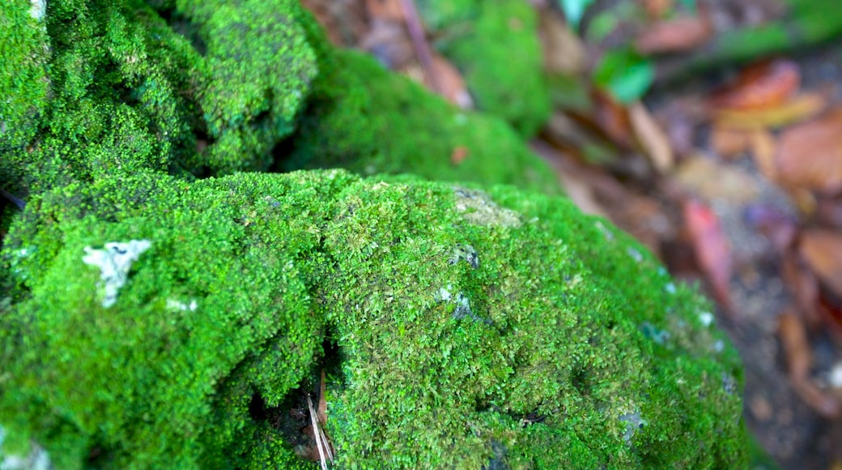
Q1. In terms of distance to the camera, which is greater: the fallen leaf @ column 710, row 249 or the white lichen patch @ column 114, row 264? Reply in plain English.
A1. That would be the fallen leaf.

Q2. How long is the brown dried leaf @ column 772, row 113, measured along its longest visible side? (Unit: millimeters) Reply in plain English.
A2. It's 98 mm long.

